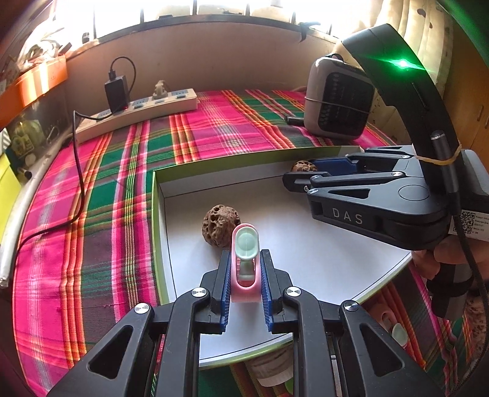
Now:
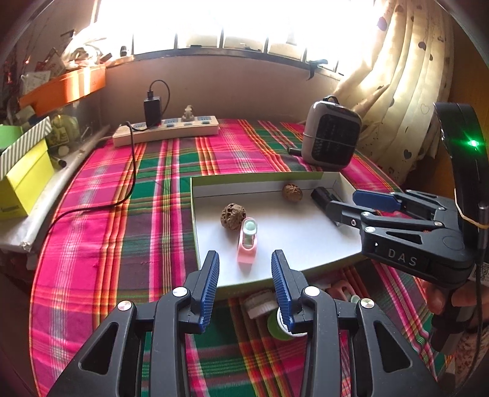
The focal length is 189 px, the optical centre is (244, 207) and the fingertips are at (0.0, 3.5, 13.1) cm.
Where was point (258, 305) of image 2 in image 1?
[274, 373]
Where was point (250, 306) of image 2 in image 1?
[262, 373]
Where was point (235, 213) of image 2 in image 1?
[223, 222]
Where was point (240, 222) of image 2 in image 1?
[230, 235]
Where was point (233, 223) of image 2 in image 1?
[221, 238]
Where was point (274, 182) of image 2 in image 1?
[276, 164]
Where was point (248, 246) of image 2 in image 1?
[247, 280]
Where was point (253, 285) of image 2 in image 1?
[262, 350]
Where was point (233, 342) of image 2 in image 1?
out of view
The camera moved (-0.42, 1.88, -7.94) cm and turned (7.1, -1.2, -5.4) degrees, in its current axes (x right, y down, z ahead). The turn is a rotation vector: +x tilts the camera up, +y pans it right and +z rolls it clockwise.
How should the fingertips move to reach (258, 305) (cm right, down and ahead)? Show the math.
In image 1: (274, 373)
Lens distortion: too large to triangulate
Estimated depth ≈ 13.7 cm
Right of the camera ≈ 1.1 cm
Down from the camera ≈ 7.8 cm
Offset = (right, down, depth) - fingertips = (1.1, 7.8, 13.7) - (0.0, 3.5, 13.1) = (1.1, 4.3, 0.6) cm
Is that point where the fingertips would close? no
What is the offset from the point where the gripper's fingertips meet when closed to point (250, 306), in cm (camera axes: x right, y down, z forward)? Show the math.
In image 1: (262, 373)
Lens distortion: too large to triangulate
Estimated depth ≈ 14.0 cm
Right of the camera ≈ 0.5 cm
Down from the camera ≈ 8.1 cm
Offset = (right, down, depth) - fingertips = (0.5, 8.1, 14.0) - (0.0, 3.5, 13.1) = (0.5, 4.6, 0.9) cm
Is that point where the fingertips would close? no
